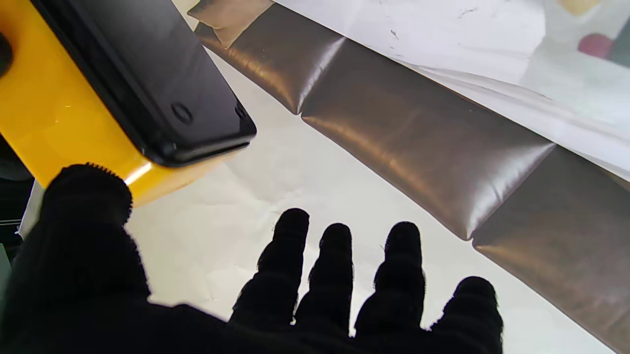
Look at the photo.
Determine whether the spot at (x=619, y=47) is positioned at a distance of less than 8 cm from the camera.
No
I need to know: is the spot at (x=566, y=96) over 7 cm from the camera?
Yes
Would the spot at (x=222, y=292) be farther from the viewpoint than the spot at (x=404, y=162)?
Yes
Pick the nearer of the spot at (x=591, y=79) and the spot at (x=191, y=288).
The spot at (x=591, y=79)
